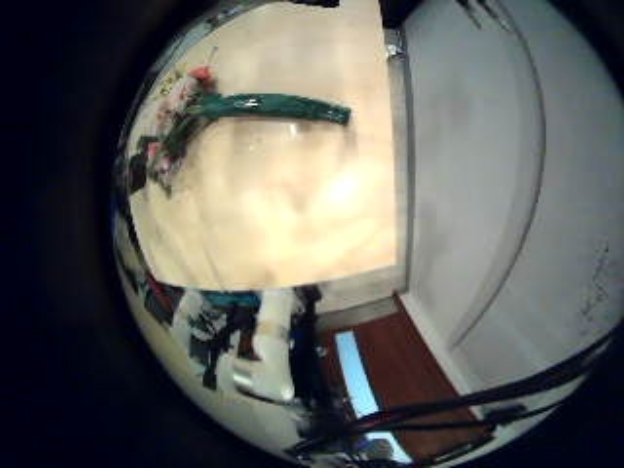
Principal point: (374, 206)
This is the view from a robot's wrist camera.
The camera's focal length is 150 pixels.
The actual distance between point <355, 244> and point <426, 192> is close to 0.76 metres.
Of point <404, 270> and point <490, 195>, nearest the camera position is point <490, 195>.
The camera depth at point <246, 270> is 0.27 metres.
